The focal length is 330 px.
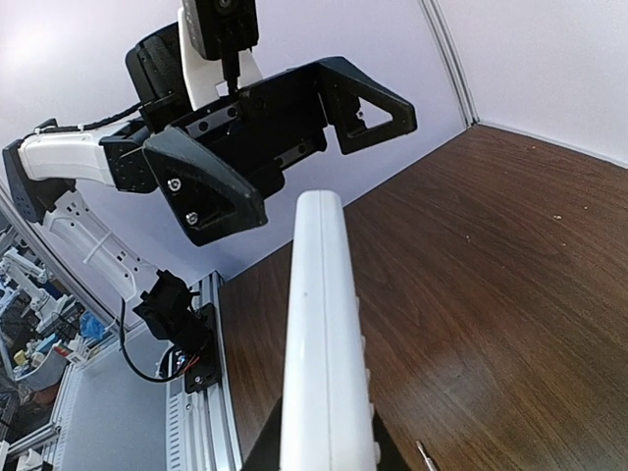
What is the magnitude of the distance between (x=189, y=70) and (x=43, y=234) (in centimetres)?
65.0

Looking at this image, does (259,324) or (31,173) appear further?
(259,324)

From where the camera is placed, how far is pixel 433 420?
28.2cm

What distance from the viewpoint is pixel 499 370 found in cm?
28.6

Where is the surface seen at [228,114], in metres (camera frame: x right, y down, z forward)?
(-0.054, -0.071, 0.184)

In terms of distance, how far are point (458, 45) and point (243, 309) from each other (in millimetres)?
728

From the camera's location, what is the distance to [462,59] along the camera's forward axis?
25.64 inches

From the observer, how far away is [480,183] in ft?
1.74

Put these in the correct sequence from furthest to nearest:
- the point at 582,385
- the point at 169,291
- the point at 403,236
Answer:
the point at 403,236 > the point at 169,291 > the point at 582,385

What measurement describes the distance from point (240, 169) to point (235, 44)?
0.247 feet

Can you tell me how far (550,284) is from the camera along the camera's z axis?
1.062ft

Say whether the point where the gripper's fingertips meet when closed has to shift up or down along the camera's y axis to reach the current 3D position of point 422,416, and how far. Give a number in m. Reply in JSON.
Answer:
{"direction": "down", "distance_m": 0.130}

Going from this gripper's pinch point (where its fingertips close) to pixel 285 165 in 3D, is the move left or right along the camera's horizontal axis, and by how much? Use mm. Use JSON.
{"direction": "left", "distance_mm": 24}

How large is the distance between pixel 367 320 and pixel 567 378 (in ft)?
0.85

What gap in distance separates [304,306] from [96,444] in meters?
0.67

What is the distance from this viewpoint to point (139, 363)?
0.58 meters

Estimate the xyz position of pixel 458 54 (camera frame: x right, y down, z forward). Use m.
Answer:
(0.326, -0.416, 0.651)

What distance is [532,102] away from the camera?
531mm

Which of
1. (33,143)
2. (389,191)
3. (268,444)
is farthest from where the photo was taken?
(389,191)

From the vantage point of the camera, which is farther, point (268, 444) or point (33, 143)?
point (33, 143)

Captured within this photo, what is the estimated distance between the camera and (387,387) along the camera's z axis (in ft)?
1.11

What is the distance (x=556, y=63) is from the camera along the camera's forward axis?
0.42m

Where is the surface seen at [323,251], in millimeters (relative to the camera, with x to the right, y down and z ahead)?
(1, 5, 88)

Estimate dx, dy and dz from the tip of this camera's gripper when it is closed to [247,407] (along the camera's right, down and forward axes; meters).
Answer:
(-0.097, 0.179, 0.307)

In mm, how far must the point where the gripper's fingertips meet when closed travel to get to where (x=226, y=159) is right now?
151

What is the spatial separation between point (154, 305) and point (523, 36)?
765 millimetres

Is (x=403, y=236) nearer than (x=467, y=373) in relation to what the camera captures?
No
